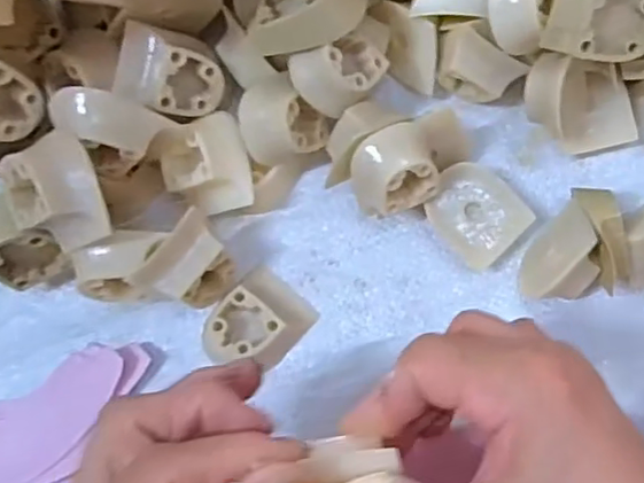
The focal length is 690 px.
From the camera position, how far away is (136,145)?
326 millimetres

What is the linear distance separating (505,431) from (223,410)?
0.318 feet

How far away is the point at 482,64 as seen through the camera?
1.073ft

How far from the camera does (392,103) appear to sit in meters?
0.367

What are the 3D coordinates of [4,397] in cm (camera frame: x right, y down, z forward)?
(-13.9, 7.2, 36.7)

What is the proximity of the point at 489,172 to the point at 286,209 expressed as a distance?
10.6 centimetres

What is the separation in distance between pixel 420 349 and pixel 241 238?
0.549ft

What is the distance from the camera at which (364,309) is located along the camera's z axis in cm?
35.3

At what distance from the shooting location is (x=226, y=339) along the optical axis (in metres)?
0.349

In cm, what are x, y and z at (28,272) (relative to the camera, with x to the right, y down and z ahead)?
(-12.8, 1.4, 36.1)

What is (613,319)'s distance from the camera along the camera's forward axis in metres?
0.327

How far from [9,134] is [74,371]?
0.111 m

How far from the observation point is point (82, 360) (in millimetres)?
360

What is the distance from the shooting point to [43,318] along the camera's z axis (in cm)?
37.5

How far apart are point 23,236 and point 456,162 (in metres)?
0.195

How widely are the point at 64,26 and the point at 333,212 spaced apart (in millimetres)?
154

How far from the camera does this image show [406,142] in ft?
1.061

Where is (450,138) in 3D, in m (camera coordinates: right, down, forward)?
(0.066, -0.052, 0.337)
